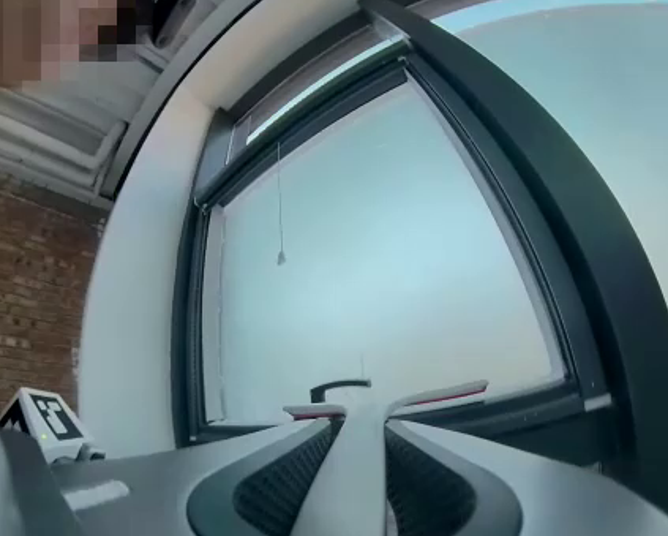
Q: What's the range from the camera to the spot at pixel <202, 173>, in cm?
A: 95.6 centimetres.
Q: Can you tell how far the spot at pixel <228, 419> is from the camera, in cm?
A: Approximately 55.3 centimetres.
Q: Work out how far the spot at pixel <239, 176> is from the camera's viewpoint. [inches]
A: Looks like 30.0 inches.
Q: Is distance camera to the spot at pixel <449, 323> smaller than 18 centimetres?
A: Nope
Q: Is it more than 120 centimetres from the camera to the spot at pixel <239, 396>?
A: Nope
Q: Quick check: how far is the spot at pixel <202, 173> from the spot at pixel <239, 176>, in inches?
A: Roughly 12.9 inches.
